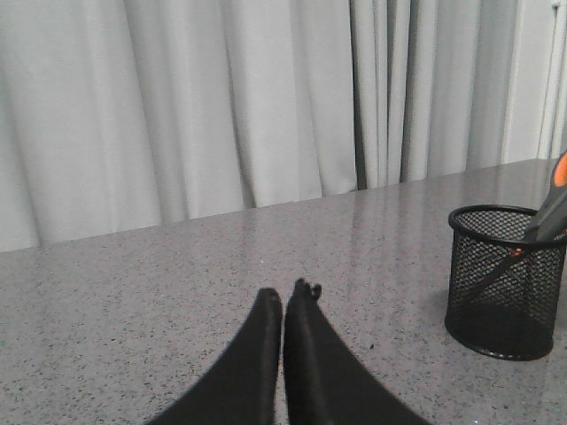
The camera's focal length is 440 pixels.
Please determine how far apart the surface at 475,295 and the surface at 547,291 are. Answer in centimetres. Digits only. -> 5.0
Quick one: the surface at 144,201 or the surface at 547,291, which is farther out from the camera? -> surface at 144,201
How far does the surface at 537,92 sit from the surface at 289,61 (centimetres)? Digits only. -> 62.0
